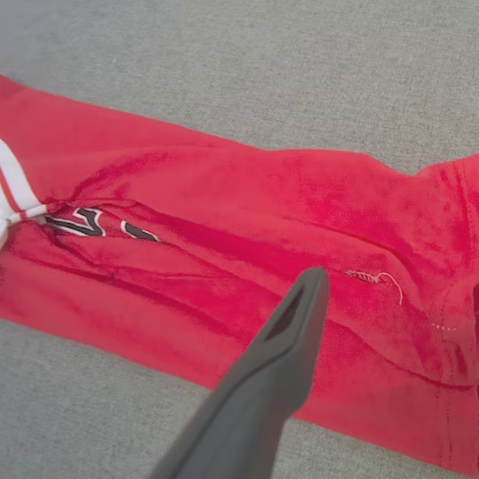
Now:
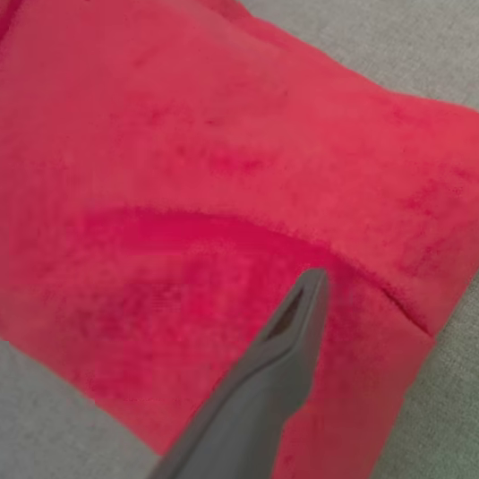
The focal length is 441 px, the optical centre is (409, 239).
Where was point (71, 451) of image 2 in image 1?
[95, 405]
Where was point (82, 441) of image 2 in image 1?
[101, 396]
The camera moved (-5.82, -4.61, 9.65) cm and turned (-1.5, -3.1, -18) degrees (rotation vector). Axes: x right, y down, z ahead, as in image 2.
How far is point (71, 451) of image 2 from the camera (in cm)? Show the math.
In image 1: (95, 405)
Lens distortion: too large to triangulate
Estimated depth ≈ 15.3 cm
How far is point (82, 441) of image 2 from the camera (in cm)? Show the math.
In image 1: (101, 396)
Lens distortion: too large to triangulate
Estimated depth ≈ 15.4 cm
